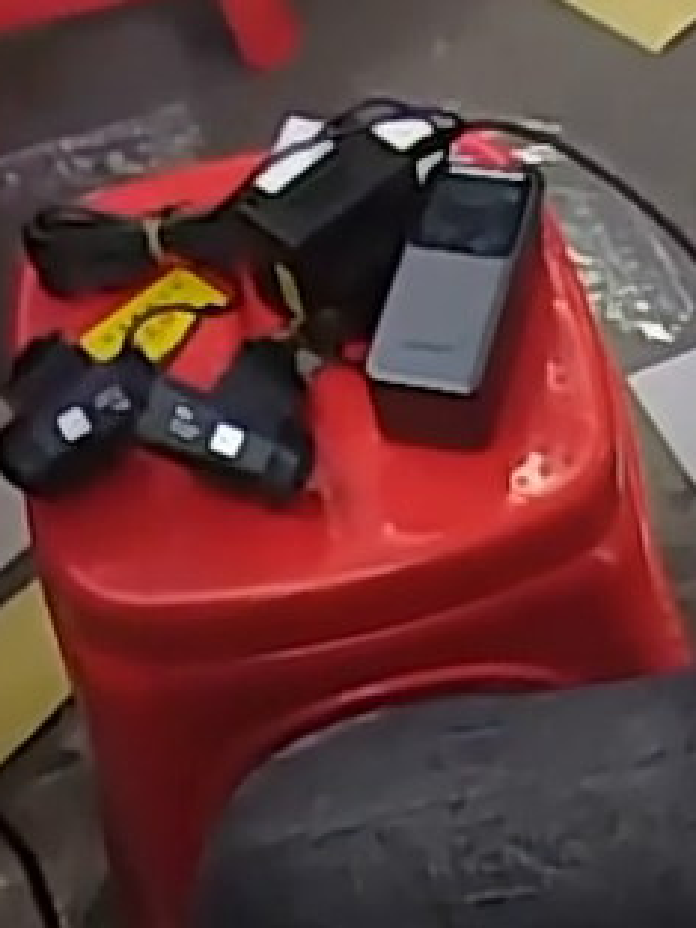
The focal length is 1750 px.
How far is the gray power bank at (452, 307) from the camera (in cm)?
79.3
